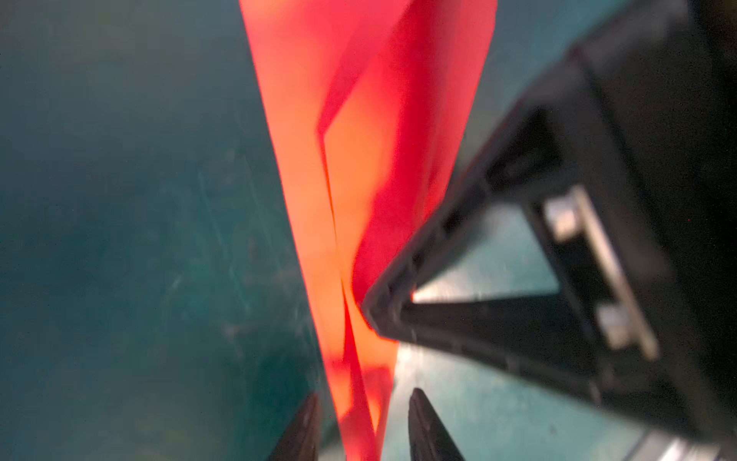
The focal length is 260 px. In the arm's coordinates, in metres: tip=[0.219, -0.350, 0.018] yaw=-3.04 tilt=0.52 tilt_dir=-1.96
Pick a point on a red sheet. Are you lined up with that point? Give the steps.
Red sheet: at (369, 71)
Spot straight below the gripper: (357, 378)
Offset right in the picture ≈ 0.004 m
Offset up in the picture ≈ 0.110 m
Picture right, in the arm's axes = (cos(yaw), sin(yaw)) = (cos(-3.04), sin(-3.04)) = (-0.995, -0.101)
Picture up, in the arm's axes = (-sin(yaw), cos(yaw)) = (0.101, -0.995)
Move = offset right × picture right + offset up × picture up = 0.004 × (-0.995, -0.101) + 0.110 × (0.101, -0.995) = (0.007, -0.110) m
Goal = tip + move = (0.219, -0.350) + (0.007, -0.110) = (0.226, -0.460) m
Distance to move = √(0.007² + (-0.110)²) = 0.110 m
Lined up (within 0.02 m)? 0.110 ≥ 0.02, so no
